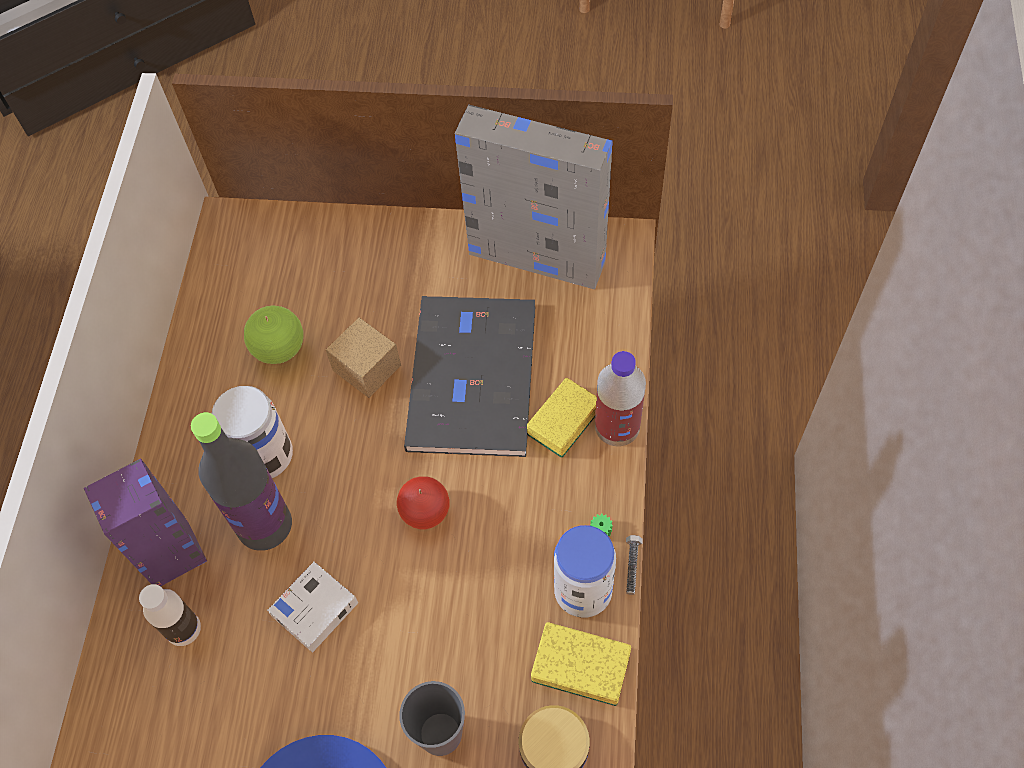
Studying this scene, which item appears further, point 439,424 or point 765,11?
point 765,11

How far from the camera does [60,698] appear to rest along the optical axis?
144.1 cm

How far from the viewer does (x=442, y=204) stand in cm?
193.0

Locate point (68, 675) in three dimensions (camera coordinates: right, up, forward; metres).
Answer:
(-0.558, -0.367, 1.459)

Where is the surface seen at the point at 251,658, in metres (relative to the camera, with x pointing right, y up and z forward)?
(-0.333, -0.351, 1.481)

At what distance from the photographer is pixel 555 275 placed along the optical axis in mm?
1733

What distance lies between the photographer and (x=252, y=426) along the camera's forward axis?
148.9 centimetres

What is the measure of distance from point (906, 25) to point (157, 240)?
2.232 meters

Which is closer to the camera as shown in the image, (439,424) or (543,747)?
(543,747)

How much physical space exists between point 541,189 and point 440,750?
2.401ft

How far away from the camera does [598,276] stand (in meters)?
1.726

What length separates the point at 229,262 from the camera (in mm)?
1778

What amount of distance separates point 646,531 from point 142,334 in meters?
1.189

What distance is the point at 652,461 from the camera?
2.498 meters

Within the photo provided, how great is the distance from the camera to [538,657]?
1438 mm

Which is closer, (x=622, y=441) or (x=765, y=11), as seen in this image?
(x=622, y=441)

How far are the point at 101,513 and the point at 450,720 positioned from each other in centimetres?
48.9
